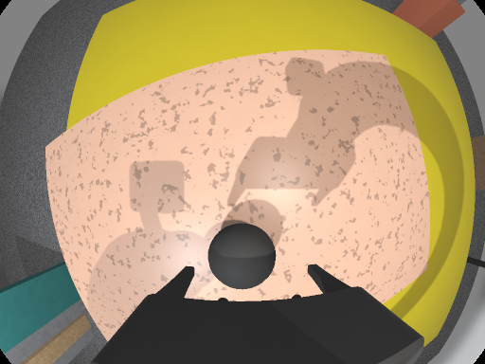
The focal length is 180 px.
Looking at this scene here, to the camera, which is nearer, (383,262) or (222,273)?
(222,273)

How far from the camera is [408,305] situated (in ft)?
0.677

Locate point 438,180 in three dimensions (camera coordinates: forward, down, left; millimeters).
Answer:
(211, -3, -383)

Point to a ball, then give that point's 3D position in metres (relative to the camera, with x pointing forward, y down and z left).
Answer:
(241,256), at (0.140, 0.060, 0.000)

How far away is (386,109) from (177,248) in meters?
0.361

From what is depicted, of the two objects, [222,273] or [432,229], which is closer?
[222,273]

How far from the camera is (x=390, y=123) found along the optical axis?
0.686 ft

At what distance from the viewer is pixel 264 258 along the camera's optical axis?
145 mm

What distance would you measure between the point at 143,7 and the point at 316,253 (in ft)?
1.726

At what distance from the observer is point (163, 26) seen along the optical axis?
20.7 centimetres

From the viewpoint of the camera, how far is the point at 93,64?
0.205 meters

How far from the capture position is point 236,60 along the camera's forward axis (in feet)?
0.679

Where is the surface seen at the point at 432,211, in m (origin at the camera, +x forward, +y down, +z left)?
(0.209, 0.057, -0.361)

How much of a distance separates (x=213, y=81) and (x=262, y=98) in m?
0.066

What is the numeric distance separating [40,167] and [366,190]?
216.8 centimetres

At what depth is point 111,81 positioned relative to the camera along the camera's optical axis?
205 mm

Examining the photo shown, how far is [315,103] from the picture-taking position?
0.208m
